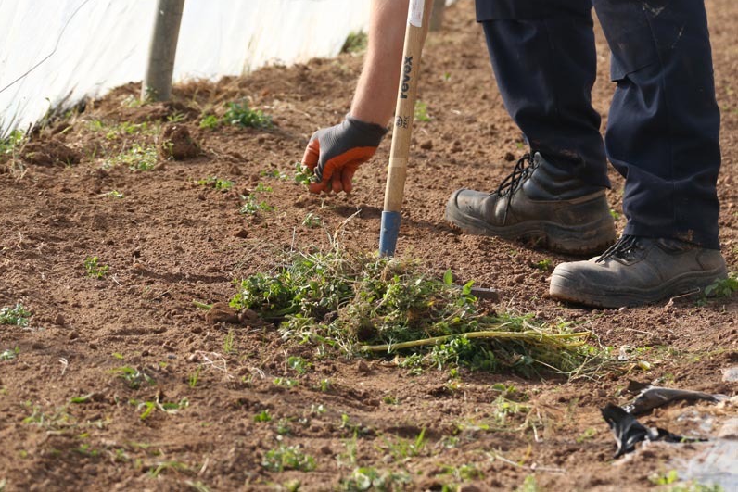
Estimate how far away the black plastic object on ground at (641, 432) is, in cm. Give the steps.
Edges: (606, 423), (726, 396)
True size: about 24.8 cm
Size in the image = sqrt((726 - 606)^2 + (423 - 396)^2) = 123 px
Focal length: about 1820 px
Depth = focal length * true size / size in the image = 1820 * 24.8 / 123 = 367.0 cm
